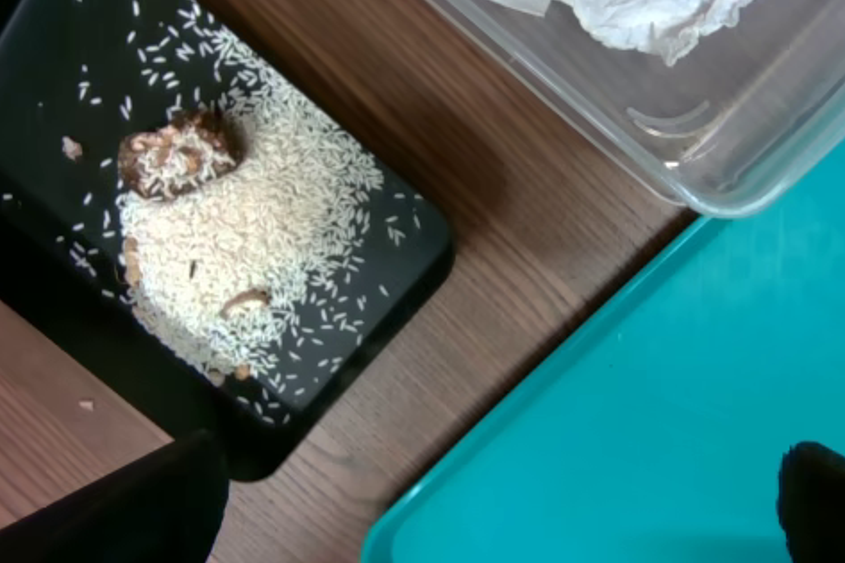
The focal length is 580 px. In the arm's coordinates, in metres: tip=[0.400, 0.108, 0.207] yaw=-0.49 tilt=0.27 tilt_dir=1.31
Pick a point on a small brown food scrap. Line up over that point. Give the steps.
Small brown food scrap: pixel (175, 158)
Spot straight below the gripper: (529, 244)
Gap right in the image ≈ -0.174 m
Gap up in the image ≈ 0.046 m
Image right, in the arm's axes = (cos(yaw), sin(yaw)) = (cos(-0.49), sin(-0.49)) = (0.882, -0.471)
Image up, in the arm's axes = (-sin(yaw), cos(yaw)) = (0.471, 0.882)
Move = gap right · image right + gap up · image up = -0.174 · (0.882, -0.471) + 0.046 · (0.471, 0.882) = (-0.132, 0.123) m
New position = tip + move = (0.400, 0.108) + (-0.132, 0.123) = (0.268, 0.231) m
Length of the move = √((-0.132)² + 0.123²) = 0.180 m
Already lined up (within 0.02 m)? 0.180 ≥ 0.02, so no
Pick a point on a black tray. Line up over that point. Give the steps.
Black tray: pixel (16, 50)
Spot straight below the gripper: (529, 244)
Gap right in the image ≈ -0.275 m
Gap up in the image ≈ 0.101 m
Image right, in the arm's axes = (cos(yaw), sin(yaw)) = (cos(-0.49), sin(-0.49)) = (0.882, -0.471)
Image up, in the arm's axes = (-sin(yaw), cos(yaw)) = (0.471, 0.882)
Move = gap right · image right + gap up · image up = -0.275 · (0.882, -0.471) + 0.101 · (0.471, 0.882) = (-0.195, 0.219) m
New position = tip + move = (0.400, 0.108) + (-0.195, 0.219) = (0.205, 0.327) m
Length of the move = √((-0.195)² + 0.219²) = 0.293 m
Already lined up (within 0.02 m)? 0.293 ≥ 0.02, so no
